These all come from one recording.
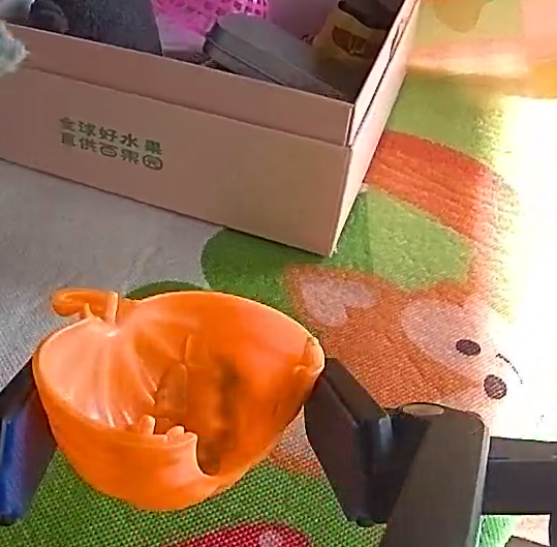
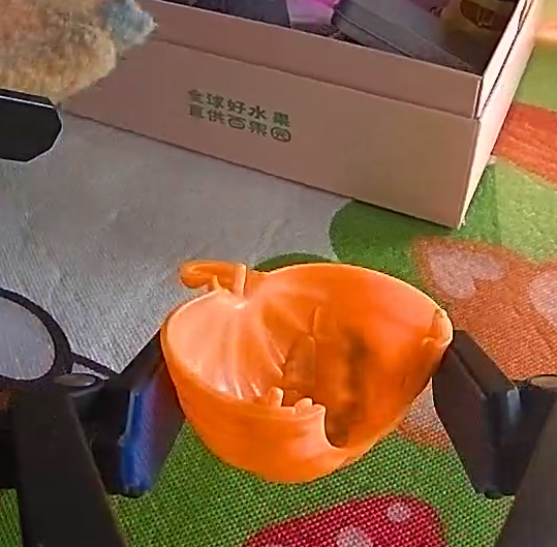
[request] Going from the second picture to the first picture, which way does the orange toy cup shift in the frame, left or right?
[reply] left
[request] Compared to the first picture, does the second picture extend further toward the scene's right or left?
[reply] left
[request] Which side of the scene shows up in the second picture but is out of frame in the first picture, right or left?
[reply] left
